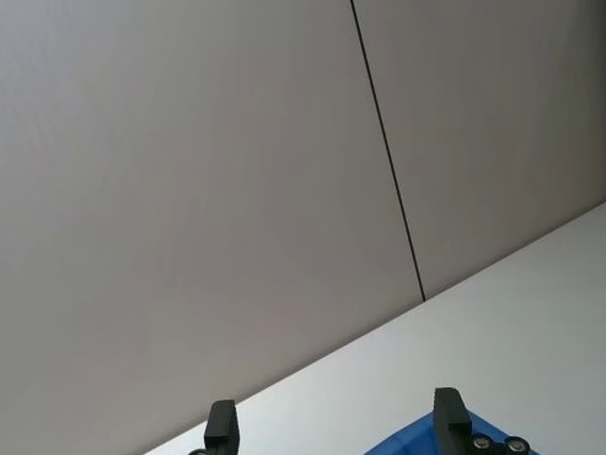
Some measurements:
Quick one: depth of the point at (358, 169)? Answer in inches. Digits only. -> 23.5
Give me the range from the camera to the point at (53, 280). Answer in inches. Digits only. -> 18.0
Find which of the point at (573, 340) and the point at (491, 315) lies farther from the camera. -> point at (491, 315)
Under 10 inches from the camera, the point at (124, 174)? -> no
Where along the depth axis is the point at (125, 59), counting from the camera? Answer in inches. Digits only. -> 18.5
